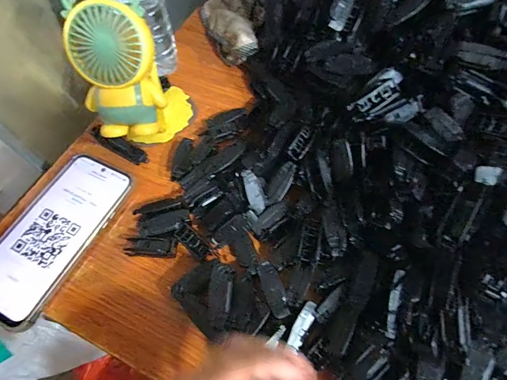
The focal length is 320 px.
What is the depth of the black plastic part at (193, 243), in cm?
29.4
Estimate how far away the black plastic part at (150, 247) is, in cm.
30.0
